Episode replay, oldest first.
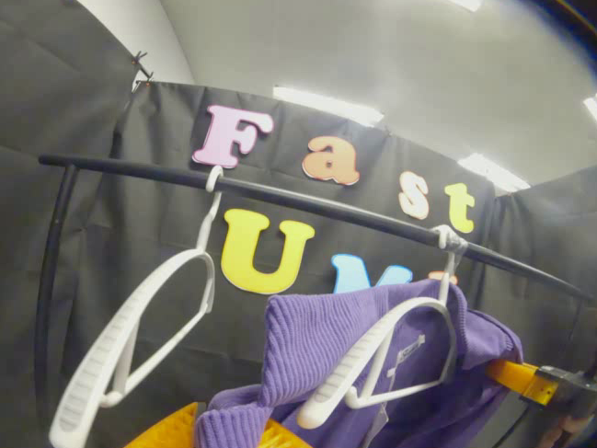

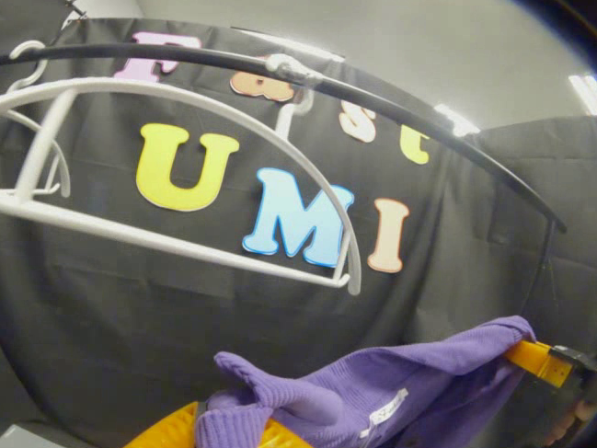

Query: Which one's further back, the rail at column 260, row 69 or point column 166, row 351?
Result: Point column 166, row 351, I'd say.
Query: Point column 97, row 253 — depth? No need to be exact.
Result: Roughly 71 cm from the viewpoint.
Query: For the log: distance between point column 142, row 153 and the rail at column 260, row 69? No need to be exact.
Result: I get 78 cm.
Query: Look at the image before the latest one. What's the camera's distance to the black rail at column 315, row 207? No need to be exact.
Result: Looks like 36 cm.
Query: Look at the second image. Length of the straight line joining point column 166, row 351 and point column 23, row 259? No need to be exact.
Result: It comes to 60 cm.
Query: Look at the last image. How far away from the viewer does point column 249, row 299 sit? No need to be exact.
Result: Around 84 cm.
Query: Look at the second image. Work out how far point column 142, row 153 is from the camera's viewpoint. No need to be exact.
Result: Somewhere near 84 cm.
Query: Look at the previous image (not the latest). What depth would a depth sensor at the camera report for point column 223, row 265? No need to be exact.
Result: Close to 101 cm.
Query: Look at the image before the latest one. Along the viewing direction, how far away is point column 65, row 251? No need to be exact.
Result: Looks like 75 cm.
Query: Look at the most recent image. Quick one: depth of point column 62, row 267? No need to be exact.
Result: 67 cm or so.
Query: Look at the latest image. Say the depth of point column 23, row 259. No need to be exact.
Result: Somewhere near 62 cm.
